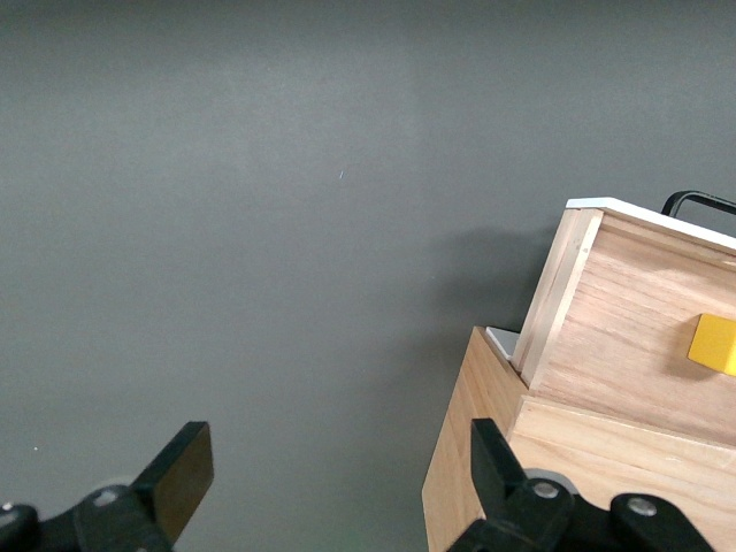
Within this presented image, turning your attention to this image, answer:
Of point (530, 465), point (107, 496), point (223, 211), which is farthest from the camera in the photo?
point (223, 211)

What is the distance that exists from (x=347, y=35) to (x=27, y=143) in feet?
1.357

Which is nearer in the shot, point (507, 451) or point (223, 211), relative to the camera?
point (507, 451)

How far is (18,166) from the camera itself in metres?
0.550

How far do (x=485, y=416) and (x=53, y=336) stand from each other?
1.867ft

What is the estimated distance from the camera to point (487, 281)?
566 millimetres

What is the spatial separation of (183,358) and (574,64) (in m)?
0.609

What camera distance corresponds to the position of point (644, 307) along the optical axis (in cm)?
44.4

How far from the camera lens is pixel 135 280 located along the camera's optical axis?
0.578 m

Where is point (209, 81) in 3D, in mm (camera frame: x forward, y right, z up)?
(523, -191, 236)

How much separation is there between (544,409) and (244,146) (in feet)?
1.431

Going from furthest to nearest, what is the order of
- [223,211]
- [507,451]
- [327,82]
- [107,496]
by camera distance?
[223,211] → [327,82] → [507,451] → [107,496]

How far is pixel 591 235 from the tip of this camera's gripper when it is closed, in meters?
0.314

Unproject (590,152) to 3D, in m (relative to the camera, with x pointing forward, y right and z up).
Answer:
(0.529, 0.262, 0.154)

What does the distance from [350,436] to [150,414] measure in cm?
28.2

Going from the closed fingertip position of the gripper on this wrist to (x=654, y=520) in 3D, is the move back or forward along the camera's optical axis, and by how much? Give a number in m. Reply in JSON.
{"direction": "back", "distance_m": 0.072}

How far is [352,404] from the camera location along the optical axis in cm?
60.7

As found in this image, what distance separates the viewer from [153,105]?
1.740 ft

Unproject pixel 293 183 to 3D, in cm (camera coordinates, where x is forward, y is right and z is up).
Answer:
(54.6, -9.5, 12.0)

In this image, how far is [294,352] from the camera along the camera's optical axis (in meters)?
0.593

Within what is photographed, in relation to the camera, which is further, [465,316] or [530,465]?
[465,316]

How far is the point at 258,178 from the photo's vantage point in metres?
0.546

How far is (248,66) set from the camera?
1.701 feet

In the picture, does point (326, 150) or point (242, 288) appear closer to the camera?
point (326, 150)

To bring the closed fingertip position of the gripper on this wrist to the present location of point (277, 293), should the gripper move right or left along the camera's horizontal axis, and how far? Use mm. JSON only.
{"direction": "left", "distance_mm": 111}

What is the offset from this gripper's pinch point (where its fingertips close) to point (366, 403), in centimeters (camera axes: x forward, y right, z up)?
(44.2, 0.3, -10.4)

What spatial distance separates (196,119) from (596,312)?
0.500 m
